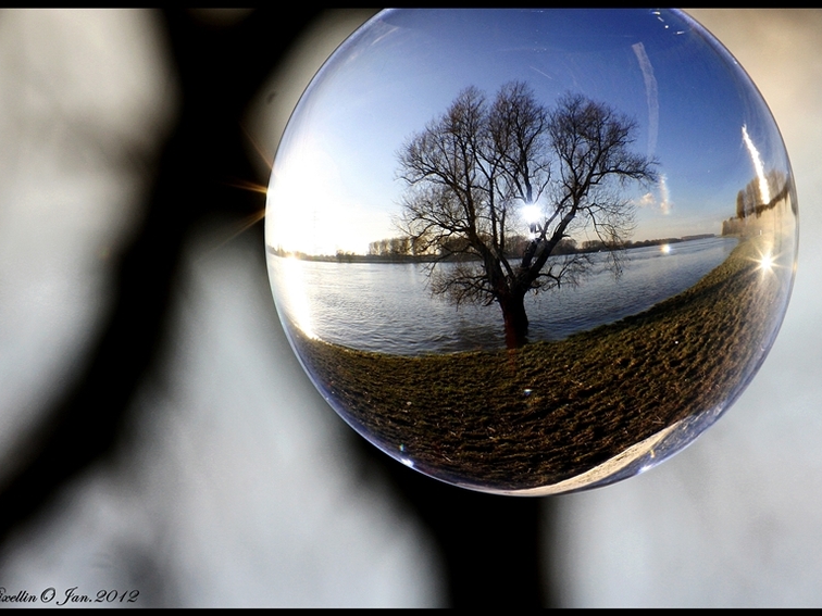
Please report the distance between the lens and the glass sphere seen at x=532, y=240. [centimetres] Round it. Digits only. 11
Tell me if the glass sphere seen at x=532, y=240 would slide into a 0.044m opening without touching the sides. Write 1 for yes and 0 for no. 0
